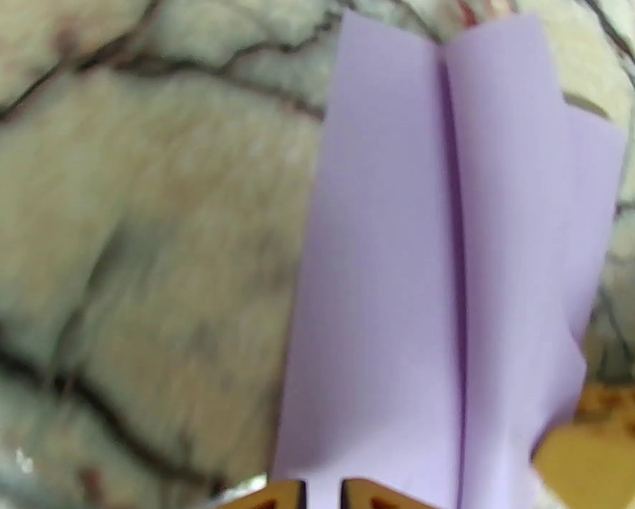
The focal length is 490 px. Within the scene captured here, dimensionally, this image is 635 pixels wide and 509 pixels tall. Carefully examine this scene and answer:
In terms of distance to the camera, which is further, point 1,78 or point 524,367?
point 524,367

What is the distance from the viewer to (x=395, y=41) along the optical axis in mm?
89

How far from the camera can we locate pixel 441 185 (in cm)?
10.0

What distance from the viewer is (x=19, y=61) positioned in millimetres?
62

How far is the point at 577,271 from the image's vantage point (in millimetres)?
128

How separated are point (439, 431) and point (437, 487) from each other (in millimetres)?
20

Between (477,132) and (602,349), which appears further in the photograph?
(602,349)

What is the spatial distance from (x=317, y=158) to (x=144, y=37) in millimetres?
38

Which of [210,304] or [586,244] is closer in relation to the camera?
[210,304]

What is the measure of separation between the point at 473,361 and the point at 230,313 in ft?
0.197

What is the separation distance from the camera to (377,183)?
0.307ft

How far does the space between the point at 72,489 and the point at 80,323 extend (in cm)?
3.7

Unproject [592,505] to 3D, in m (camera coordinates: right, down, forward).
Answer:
(0.075, 0.068, 0.100)

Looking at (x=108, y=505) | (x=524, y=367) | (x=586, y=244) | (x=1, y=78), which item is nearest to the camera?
(x=1, y=78)

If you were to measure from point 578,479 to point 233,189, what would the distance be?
0.376ft

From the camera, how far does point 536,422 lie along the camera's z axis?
0.115 m

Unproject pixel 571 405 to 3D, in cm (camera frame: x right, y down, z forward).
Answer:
(7.2, 4.3, 11.8)

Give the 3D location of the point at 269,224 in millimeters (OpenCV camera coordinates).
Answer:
(-9, -5, 86)

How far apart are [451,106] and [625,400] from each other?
105 mm

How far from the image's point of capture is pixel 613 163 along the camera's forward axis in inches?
5.03

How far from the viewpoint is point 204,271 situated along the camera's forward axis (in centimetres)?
8.3

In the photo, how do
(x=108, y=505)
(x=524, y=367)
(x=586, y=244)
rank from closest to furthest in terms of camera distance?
(x=108, y=505) < (x=524, y=367) < (x=586, y=244)

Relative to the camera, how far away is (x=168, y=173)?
0.077m
